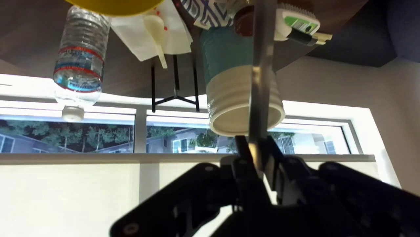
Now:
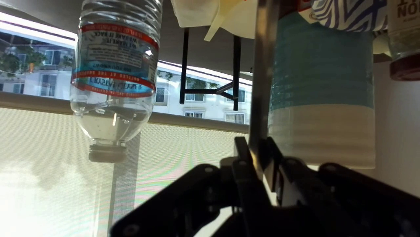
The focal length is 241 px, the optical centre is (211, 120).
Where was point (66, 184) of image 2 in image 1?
[100, 223]
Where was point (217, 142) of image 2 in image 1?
hidden
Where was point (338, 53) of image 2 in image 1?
[228, 40]
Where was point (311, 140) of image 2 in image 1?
[220, 97]
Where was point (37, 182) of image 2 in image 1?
[78, 223]
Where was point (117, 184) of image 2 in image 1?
hidden
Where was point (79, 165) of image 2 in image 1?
[110, 205]
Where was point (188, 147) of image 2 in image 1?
hidden
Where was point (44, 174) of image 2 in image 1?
[83, 216]
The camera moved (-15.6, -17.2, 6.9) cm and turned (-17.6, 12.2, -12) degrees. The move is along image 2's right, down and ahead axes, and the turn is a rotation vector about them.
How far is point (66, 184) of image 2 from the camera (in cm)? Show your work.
In image 1: (100, 223)
Lens distortion: small
Corrected for the turn = (100, 223) rotated by (17.6, -12.2, 12) degrees = (27, 120)
Disparity in y = 120 − 184 = -64 px
Pixels from centre = 120 − 120 = 0 px
Depth = (focal length × move down − pixels from centre × move ahead) / disparity = (241 × (-17.2) − 0 × 6.9) / (-64) = (-4145.2 − 0) / (-64) = -4145.2 / (-64) = 64.8 cm
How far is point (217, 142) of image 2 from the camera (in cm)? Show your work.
In image 1: hidden, so can't triangulate
Estimated depth ≈ 88.1 cm
